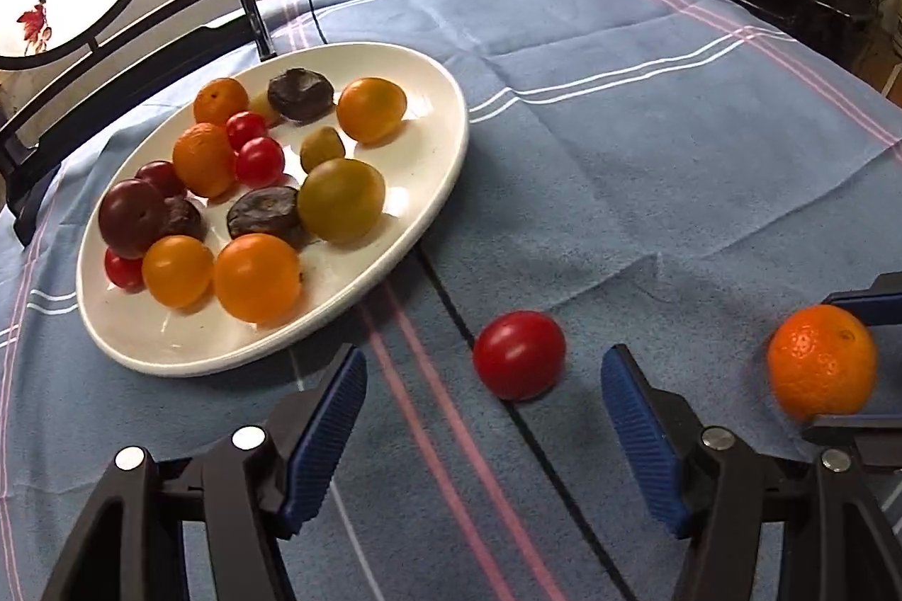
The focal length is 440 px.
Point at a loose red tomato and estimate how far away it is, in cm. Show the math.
Location: (519, 355)
Endpoints: (478, 376), (563, 334)
Apparent size = sqrt((563 - 478)^2 + (376 - 334)^2) = 95 px
Physical size ≈ 3.2 cm
Depth = focal length * physical size / apparent size = 440 * 3.2 / 95 = 14.8 cm
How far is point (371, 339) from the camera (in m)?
0.17
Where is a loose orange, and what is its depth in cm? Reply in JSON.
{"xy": [822, 361], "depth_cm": 10.0}
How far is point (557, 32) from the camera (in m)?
0.34
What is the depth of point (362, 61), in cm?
28.1
